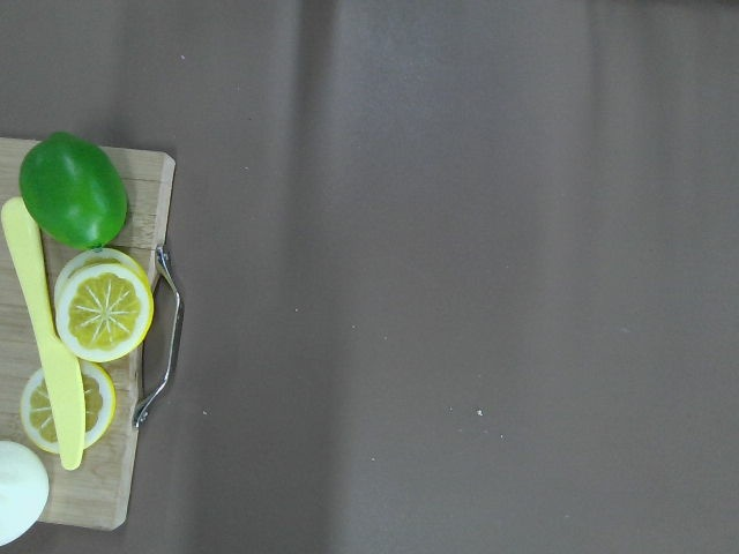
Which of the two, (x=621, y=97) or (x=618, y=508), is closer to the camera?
(x=618, y=508)

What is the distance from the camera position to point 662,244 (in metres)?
0.350

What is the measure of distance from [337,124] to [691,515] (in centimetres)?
34.1

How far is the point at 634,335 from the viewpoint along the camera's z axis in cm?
34.5

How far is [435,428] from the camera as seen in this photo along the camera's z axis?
34.2 cm

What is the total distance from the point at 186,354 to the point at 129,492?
93mm

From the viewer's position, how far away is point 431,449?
0.341 m

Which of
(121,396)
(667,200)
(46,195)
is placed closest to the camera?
(46,195)

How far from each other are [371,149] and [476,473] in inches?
8.79

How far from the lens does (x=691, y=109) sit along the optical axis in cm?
35.9

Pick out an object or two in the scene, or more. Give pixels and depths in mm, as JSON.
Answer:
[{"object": "lime", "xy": [73, 189], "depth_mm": 301}]

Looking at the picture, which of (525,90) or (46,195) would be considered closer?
(46,195)

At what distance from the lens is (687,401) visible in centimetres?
34.1

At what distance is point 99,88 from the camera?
370 millimetres

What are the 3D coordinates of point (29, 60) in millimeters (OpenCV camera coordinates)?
(-240, -152, 374)

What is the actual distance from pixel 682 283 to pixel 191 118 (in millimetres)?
347

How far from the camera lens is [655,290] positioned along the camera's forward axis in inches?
13.69

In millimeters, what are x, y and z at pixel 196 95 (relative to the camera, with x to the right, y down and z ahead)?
(-120, -125, 368)
